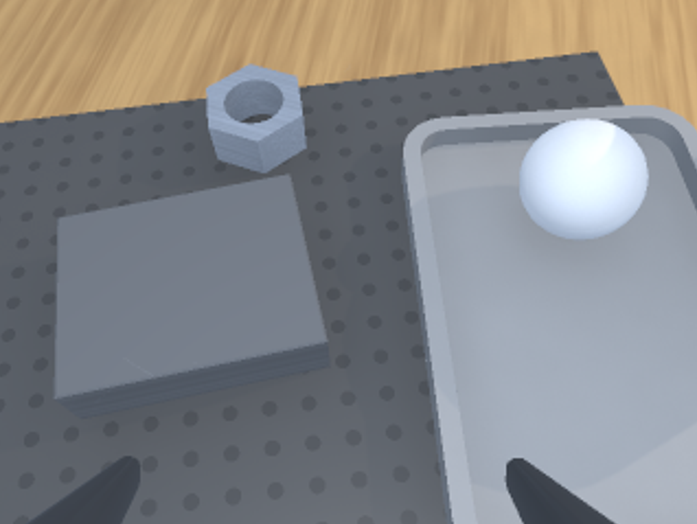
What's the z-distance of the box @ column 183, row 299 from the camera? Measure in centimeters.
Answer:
20.5 cm
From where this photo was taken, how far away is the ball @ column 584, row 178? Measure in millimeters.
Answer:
206 mm
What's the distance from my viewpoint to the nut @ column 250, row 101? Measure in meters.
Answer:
0.271 m
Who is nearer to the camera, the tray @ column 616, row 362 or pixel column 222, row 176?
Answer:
the tray @ column 616, row 362
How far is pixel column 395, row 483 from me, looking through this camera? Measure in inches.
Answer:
7.8 in
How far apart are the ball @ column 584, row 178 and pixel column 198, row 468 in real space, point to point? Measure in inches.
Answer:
6.2 in
